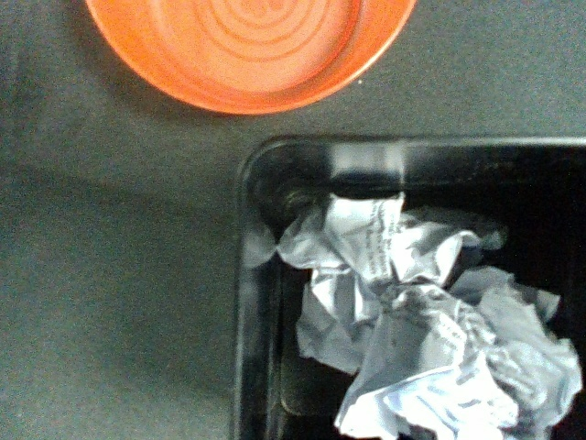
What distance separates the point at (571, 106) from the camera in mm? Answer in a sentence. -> I'd estimate 233 millimeters.
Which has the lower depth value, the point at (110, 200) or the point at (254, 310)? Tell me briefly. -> Looks like the point at (254, 310).
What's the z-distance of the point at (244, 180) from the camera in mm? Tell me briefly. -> Around 104 millimeters.
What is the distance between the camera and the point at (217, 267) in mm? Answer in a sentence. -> I'd say 235 millimeters.
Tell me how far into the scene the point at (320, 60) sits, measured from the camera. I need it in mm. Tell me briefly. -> 234 millimeters or so.
